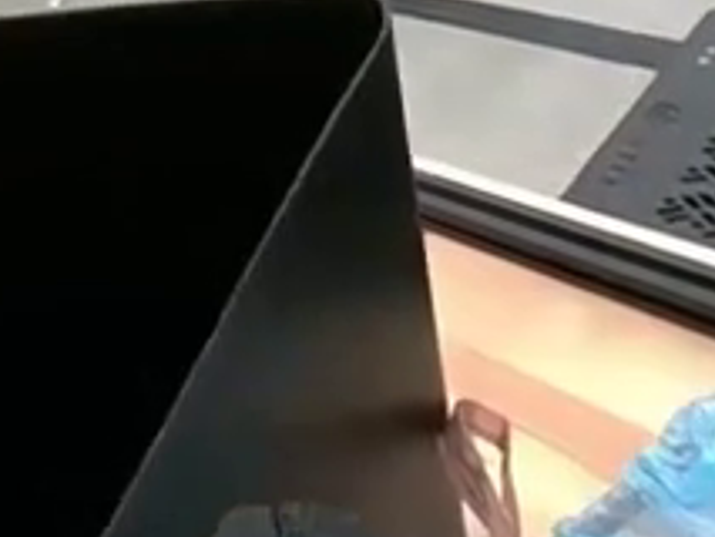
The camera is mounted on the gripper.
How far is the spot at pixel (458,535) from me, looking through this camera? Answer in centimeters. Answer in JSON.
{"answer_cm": 38.5}
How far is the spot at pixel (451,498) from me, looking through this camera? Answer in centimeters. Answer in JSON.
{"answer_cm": 37.6}
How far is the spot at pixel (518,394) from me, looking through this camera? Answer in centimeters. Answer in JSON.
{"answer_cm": 48.6}
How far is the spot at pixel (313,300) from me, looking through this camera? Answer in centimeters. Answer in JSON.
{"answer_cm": 26.4}
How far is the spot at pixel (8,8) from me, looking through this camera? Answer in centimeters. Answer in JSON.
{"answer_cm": 277.4}
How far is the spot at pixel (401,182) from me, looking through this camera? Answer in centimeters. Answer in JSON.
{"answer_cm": 30.5}
